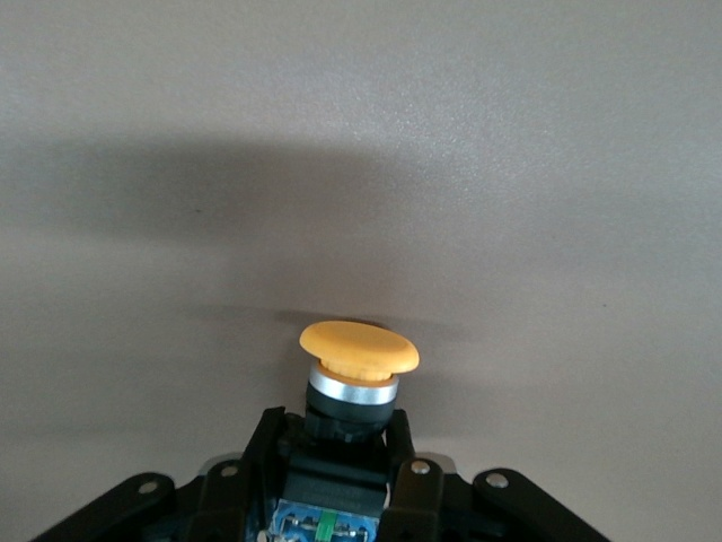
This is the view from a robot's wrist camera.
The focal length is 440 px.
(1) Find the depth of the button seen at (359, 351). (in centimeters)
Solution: ~13.5cm
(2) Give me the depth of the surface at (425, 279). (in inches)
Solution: ~6.2in
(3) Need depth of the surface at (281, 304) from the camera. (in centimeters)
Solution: ~15.7cm
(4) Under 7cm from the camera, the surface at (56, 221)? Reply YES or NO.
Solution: NO
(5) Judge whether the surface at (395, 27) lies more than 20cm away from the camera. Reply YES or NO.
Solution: NO
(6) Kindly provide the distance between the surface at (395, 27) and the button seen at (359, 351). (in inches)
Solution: ~4.0in
